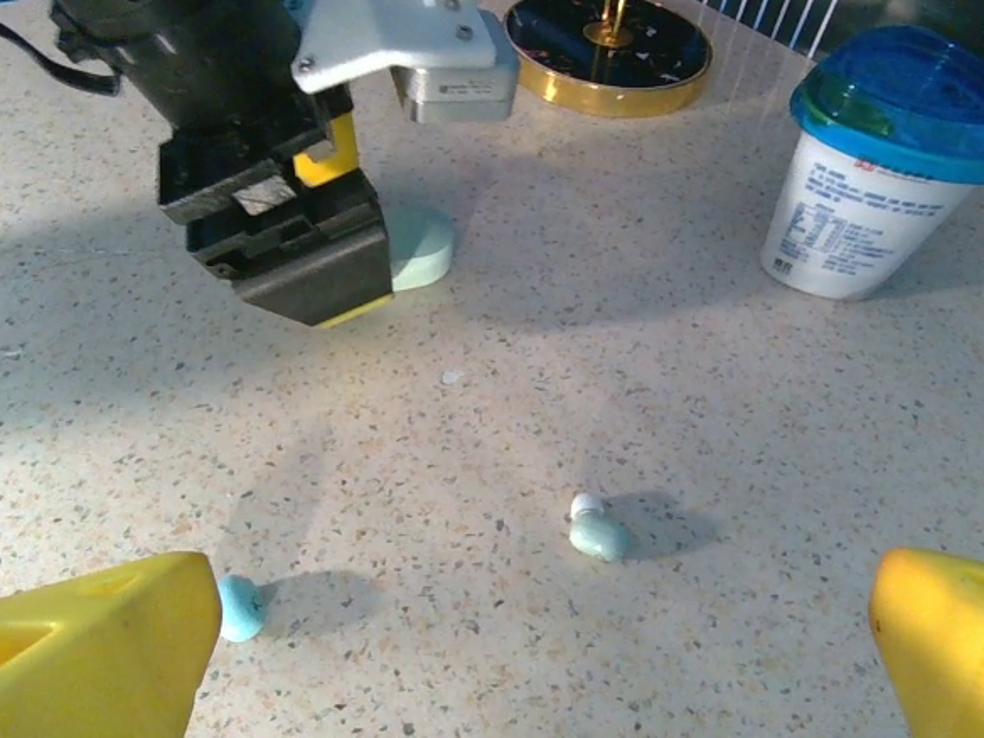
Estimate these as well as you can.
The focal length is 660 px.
gripper tip distance to the case (cm) = 25
